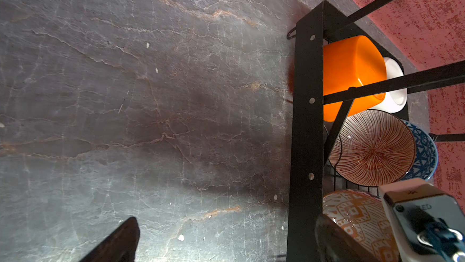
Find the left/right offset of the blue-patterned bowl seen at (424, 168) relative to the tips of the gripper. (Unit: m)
0.305 to the right
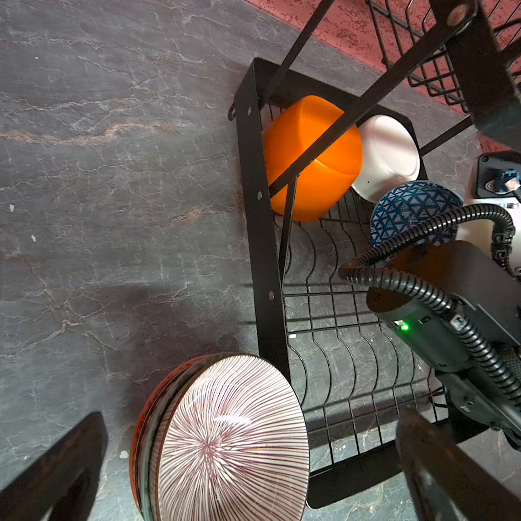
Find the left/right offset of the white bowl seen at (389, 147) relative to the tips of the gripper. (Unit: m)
0.181 to the right
